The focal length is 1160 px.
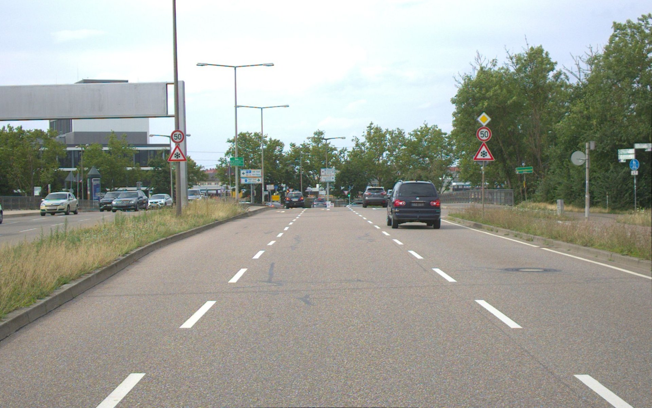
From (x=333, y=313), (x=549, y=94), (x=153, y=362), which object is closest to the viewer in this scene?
(x=153, y=362)

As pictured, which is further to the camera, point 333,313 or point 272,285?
point 272,285

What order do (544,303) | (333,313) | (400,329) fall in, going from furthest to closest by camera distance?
(544,303) → (333,313) → (400,329)

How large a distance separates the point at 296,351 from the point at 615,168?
5674 cm

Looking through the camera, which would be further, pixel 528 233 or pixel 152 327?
pixel 528 233

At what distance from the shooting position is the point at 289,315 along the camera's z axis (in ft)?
44.8

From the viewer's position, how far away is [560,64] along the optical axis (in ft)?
244

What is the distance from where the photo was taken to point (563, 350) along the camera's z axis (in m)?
10.9

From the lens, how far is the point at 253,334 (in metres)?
11.9

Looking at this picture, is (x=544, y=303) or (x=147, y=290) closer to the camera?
(x=544, y=303)

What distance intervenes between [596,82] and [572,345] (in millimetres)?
63460

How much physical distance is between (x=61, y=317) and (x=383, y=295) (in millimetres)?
4701

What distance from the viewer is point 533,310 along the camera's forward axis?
14.2 m

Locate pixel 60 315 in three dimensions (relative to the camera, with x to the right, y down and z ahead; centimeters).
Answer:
(-307, 133, 1356)

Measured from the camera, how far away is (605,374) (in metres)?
9.42

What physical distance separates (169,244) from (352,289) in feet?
41.9

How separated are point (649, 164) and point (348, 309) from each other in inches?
2017

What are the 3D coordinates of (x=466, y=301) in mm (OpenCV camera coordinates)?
(1865, 1318, 15215)

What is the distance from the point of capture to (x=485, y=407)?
8149mm

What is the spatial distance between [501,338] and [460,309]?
2.72 m

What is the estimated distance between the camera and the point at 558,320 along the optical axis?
13.2 meters

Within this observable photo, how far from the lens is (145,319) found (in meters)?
13.2

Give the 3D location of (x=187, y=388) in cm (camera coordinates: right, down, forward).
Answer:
(-102, 141, 873)
